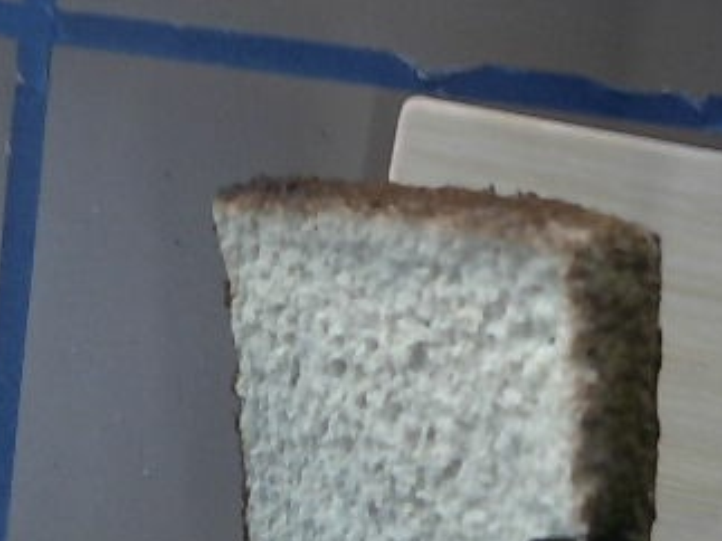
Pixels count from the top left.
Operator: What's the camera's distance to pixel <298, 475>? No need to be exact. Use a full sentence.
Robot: Along the camera's viewing axis, pixel <298, 475> is 20 centimetres out.
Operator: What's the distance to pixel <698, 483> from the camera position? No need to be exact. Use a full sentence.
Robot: The z-distance from the camera to pixel <698, 483> is 26 centimetres.
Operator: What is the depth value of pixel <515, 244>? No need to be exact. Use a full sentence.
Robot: From where the picture was taken, pixel <515, 244> is about 15 centimetres away.
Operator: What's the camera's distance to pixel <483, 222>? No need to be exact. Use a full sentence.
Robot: The range from the camera to pixel <483, 222> is 16 centimetres.
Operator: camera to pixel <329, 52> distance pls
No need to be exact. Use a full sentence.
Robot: The distance between the lens and pixel <329, 52> is 28 centimetres.
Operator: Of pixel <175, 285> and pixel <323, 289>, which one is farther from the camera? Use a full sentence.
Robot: Between pixel <323, 289> and pixel <175, 285>, the one lying at greater depth is pixel <175, 285>.
